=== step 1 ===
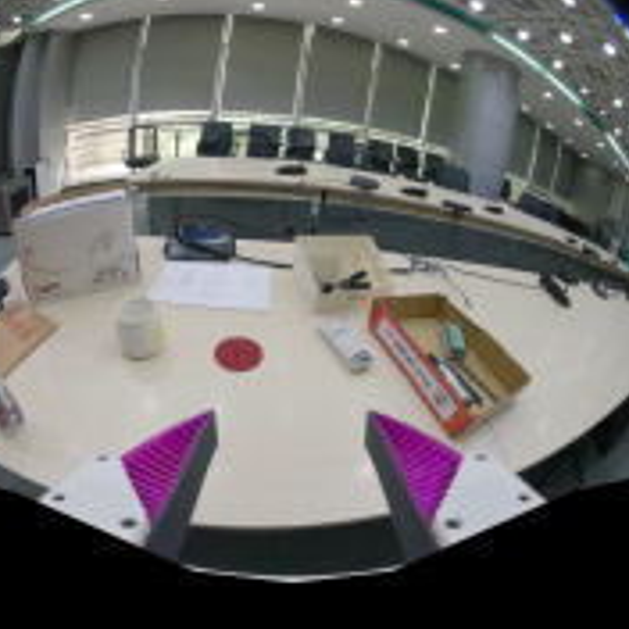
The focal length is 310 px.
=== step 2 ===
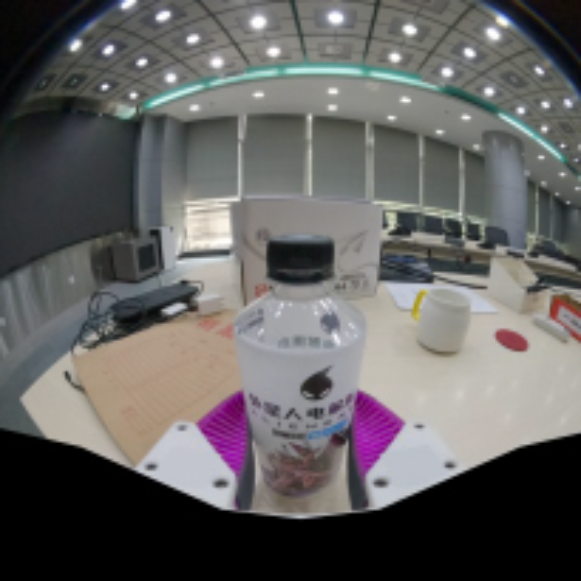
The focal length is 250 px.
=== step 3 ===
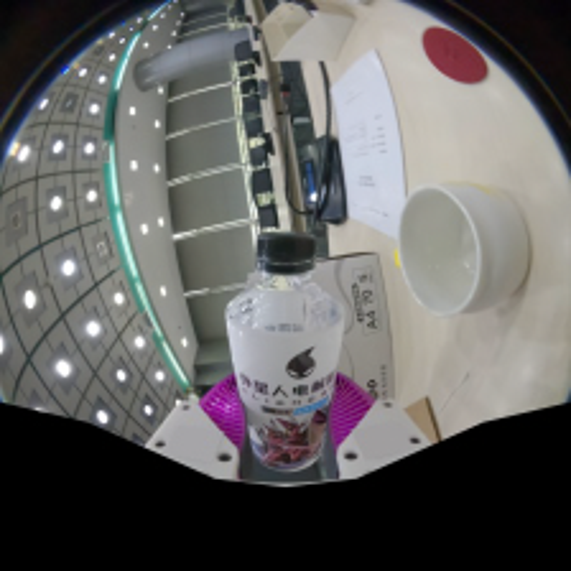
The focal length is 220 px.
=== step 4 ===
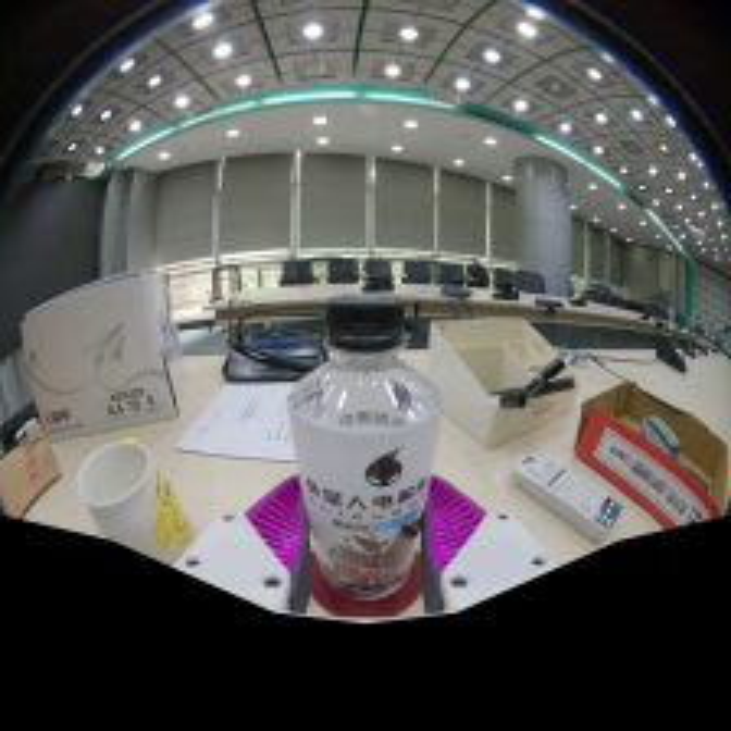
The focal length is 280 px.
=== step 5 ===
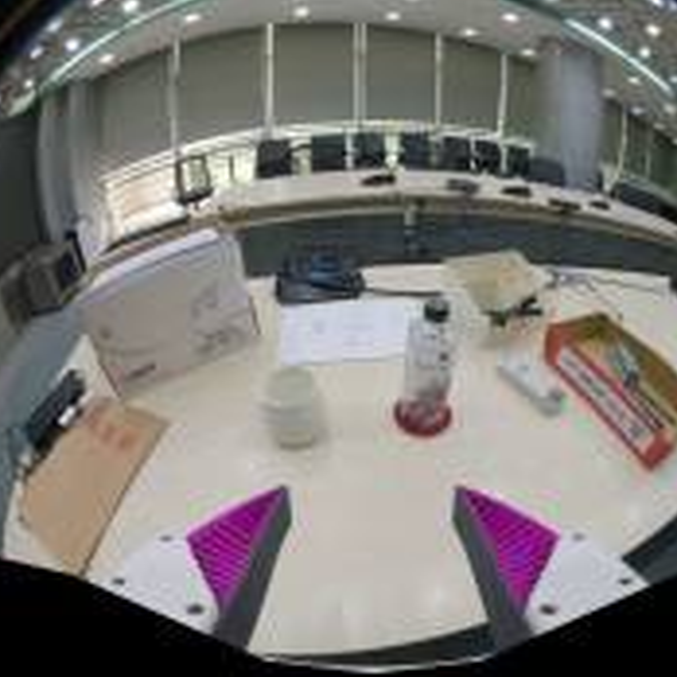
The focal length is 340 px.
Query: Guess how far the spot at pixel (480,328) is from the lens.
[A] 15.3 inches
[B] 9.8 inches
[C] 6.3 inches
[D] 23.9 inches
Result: [D] 23.9 inches
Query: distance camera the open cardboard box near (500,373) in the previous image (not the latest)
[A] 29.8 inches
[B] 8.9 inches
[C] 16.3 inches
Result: [C] 16.3 inches
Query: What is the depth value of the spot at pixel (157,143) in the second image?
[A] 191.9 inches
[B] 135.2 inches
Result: [B] 135.2 inches
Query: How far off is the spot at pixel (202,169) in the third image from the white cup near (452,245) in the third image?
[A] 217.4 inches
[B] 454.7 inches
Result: [A] 217.4 inches
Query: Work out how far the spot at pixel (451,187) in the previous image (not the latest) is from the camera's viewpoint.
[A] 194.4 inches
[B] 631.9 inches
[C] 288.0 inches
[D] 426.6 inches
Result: [A] 194.4 inches
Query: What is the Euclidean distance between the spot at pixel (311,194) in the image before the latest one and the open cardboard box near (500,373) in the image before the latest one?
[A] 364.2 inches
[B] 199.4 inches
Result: [B] 199.4 inches
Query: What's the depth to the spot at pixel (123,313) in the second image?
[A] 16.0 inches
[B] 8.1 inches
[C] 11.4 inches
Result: [A] 16.0 inches
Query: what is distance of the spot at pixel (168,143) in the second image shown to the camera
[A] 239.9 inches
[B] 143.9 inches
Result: [B] 143.9 inches
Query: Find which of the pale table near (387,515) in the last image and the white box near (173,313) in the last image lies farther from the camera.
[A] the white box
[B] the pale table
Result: [A] the white box
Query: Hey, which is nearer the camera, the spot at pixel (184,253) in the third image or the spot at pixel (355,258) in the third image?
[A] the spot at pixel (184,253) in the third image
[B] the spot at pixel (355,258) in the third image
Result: [B] the spot at pixel (355,258) in the third image
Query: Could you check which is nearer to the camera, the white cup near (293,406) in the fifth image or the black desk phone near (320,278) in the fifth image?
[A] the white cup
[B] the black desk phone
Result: [A] the white cup
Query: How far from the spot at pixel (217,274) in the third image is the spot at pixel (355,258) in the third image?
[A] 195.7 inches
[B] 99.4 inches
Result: [A] 195.7 inches
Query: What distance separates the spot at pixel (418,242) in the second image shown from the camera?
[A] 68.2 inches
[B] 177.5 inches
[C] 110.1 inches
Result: [A] 68.2 inches
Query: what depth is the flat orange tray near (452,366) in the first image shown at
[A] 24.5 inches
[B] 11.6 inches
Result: [A] 24.5 inches
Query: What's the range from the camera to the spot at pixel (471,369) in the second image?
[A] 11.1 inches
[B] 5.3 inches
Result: [A] 11.1 inches
